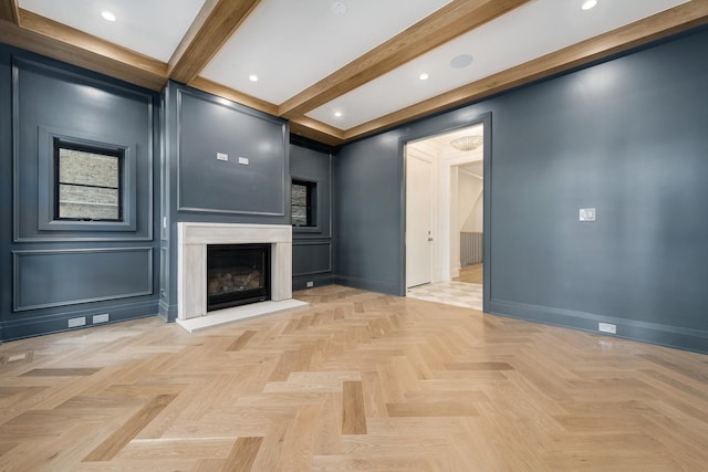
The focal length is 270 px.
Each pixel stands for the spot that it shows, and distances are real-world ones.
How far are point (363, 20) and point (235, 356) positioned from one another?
10.1 feet

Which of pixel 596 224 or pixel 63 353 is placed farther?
pixel 596 224

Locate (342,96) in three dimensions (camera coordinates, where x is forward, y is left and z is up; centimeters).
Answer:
(378, 16, 193)

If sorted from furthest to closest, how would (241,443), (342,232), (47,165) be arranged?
1. (342,232)
2. (47,165)
3. (241,443)

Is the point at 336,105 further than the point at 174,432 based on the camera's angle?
Yes

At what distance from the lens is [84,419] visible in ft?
4.81

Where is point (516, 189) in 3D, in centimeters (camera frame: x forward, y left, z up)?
(330, -196, 56)

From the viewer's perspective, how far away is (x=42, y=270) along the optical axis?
107 inches

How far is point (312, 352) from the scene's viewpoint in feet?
7.65

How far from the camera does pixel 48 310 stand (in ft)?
8.96

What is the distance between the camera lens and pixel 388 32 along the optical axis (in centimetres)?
254

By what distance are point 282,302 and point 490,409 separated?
3014 mm

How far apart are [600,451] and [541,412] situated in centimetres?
29

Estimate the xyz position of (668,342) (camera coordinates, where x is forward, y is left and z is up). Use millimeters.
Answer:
(2426, -2799, -944)

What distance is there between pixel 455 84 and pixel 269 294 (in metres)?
3.83

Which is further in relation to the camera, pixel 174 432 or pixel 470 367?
pixel 470 367

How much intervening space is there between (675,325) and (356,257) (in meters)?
3.90

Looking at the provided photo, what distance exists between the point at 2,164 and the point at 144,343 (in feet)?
6.95

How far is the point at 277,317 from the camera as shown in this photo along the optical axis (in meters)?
3.32

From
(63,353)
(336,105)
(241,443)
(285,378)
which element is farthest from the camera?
(336,105)

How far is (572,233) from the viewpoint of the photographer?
115 inches

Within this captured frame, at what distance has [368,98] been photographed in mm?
3820

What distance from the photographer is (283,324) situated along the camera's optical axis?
3.07 m
